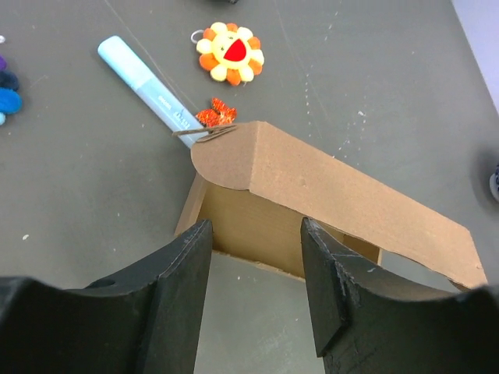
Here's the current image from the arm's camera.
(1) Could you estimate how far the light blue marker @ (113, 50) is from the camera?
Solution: 252 mm.
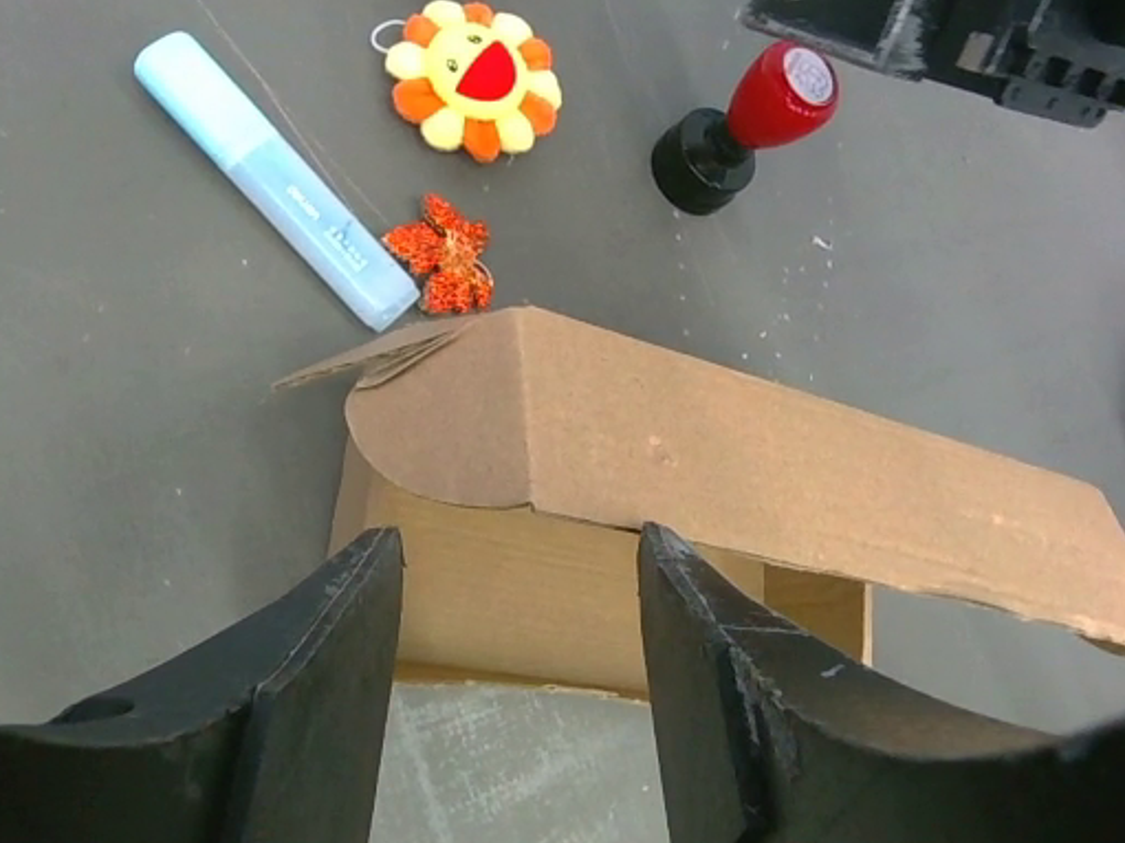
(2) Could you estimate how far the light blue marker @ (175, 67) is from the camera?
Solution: 276 mm.
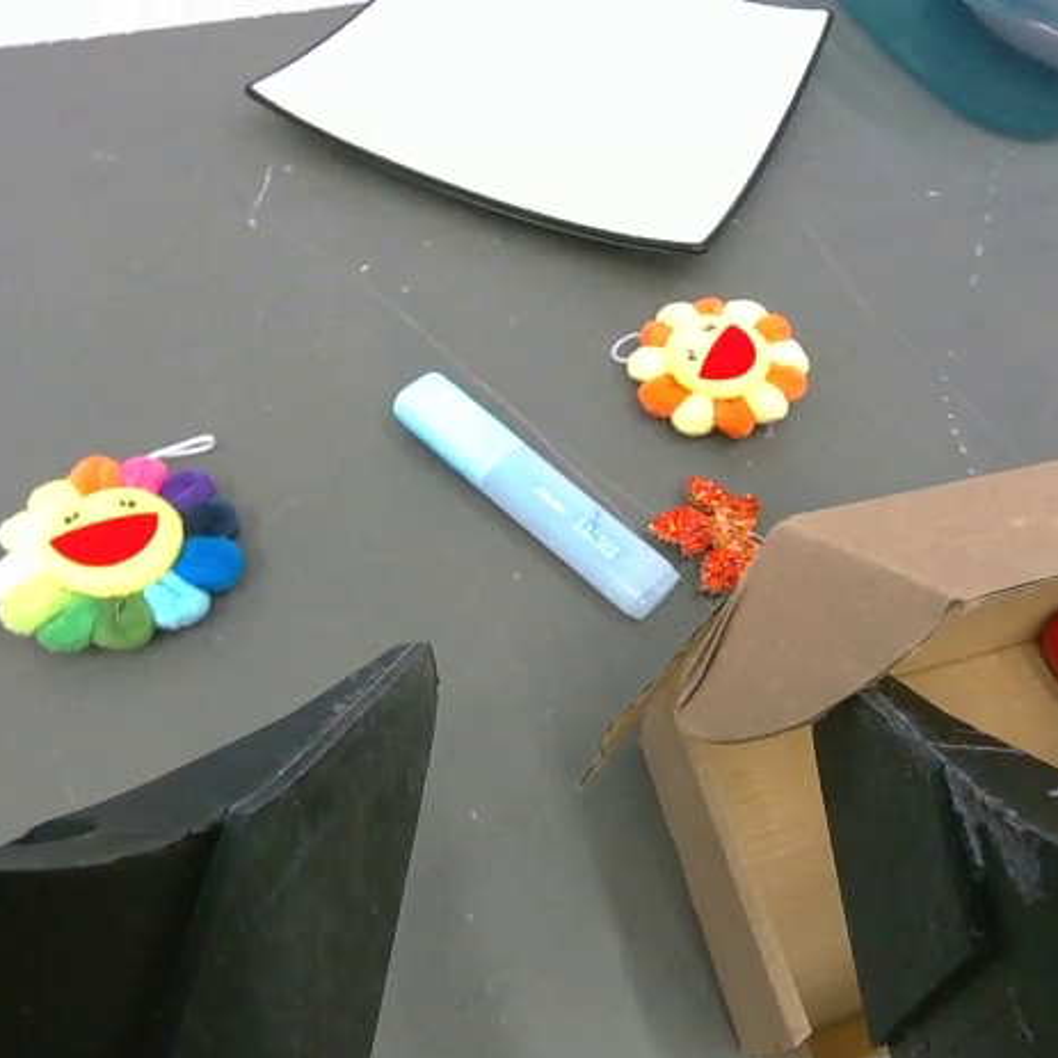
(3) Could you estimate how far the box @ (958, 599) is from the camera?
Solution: 113 mm.
